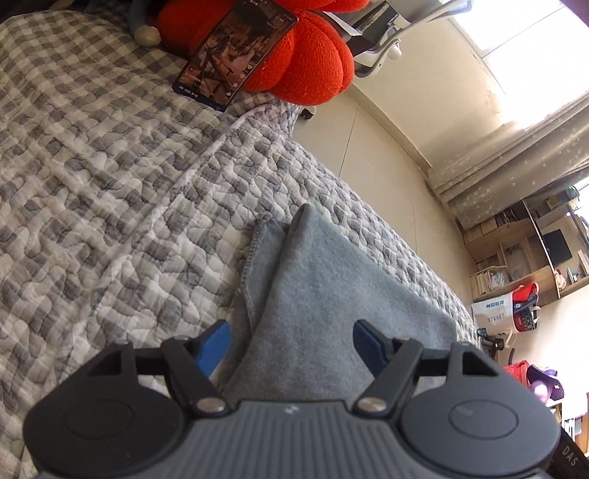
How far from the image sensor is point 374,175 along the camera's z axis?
1418mm

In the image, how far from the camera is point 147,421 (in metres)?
0.052

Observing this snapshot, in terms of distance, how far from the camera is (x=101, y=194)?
6.87 inches

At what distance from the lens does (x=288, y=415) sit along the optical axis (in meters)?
0.059

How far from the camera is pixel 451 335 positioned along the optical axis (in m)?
0.329

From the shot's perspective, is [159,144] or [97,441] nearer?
[97,441]

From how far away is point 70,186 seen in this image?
0.523 feet

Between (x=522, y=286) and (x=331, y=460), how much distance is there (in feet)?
6.973

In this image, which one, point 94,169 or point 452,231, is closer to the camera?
point 94,169

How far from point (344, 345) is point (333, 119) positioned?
1.475 metres

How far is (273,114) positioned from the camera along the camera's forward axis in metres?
0.387

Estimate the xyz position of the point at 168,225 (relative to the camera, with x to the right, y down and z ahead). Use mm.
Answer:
(-92, -26, 194)

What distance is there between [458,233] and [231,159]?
2.410 metres

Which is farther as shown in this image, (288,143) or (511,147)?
(511,147)

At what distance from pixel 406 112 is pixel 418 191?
0.655m

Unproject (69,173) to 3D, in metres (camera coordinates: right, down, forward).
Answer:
(-0.178, -0.069, 0.161)

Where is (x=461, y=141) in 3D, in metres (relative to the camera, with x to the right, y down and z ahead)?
(1.402, -0.968, 1.794)

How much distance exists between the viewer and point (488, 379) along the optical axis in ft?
0.206

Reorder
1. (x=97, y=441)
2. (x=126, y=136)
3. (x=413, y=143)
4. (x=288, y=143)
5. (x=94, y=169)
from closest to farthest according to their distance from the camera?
(x=97, y=441), (x=94, y=169), (x=126, y=136), (x=288, y=143), (x=413, y=143)

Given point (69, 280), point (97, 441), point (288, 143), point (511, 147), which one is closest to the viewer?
point (97, 441)

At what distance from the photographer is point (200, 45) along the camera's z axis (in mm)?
235

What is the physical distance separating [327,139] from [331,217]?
3.563 ft

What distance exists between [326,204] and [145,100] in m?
0.244
